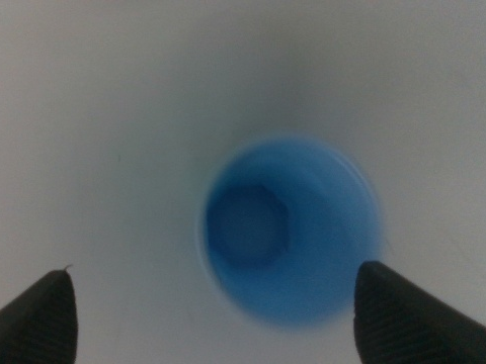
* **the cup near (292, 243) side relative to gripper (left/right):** Right
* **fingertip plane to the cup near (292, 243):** 11.5 cm
